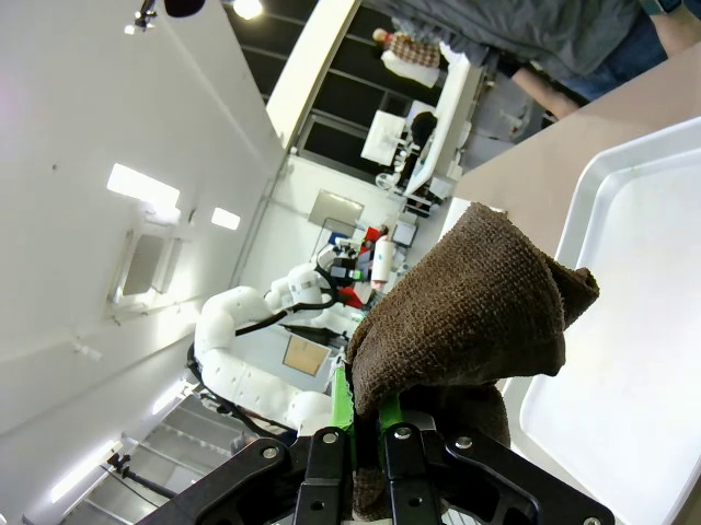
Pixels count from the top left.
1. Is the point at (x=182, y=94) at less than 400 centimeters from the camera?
yes
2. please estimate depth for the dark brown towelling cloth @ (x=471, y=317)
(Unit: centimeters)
10.2
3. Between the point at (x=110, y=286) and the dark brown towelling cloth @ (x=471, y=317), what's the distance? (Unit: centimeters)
308.0
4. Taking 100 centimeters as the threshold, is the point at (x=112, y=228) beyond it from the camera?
yes
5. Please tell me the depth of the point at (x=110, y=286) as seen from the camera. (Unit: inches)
102.1
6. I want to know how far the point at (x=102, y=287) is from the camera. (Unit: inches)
98.6
